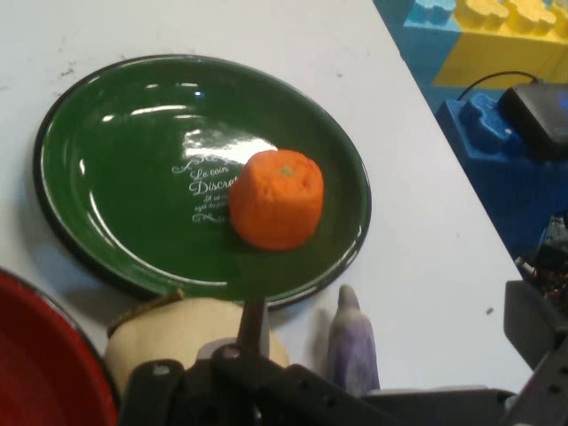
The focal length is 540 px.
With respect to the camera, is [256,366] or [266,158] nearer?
[256,366]

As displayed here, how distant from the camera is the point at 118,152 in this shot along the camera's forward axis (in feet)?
1.236

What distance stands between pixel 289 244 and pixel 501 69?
115.7cm

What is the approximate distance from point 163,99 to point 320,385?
342mm

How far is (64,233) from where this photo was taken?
296 millimetres

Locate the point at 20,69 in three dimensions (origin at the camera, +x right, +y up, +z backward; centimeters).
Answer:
(-19.7, 10.7, -40.5)

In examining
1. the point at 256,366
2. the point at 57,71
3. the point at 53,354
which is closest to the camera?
the point at 256,366

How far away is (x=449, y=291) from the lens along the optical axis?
39.4 cm

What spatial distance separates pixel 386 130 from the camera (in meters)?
0.491

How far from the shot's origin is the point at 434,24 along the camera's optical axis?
117.2 cm

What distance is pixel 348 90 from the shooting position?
512mm

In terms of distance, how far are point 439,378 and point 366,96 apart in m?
0.276

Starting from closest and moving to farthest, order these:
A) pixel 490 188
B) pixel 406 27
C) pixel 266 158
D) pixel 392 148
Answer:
pixel 266 158 < pixel 392 148 < pixel 490 188 < pixel 406 27

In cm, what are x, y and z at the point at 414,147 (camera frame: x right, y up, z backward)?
(11.7, 5.9, -48.7)

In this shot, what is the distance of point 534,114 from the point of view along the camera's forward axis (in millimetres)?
916

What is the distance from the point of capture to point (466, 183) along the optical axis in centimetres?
47.6

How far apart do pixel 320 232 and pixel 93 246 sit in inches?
5.98

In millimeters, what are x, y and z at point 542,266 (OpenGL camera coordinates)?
(349, -74, -734)

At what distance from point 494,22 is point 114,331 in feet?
4.002

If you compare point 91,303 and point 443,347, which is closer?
point 91,303

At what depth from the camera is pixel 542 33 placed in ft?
4.262

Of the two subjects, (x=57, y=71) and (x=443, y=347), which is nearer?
(x=443, y=347)

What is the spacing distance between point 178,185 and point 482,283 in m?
0.237
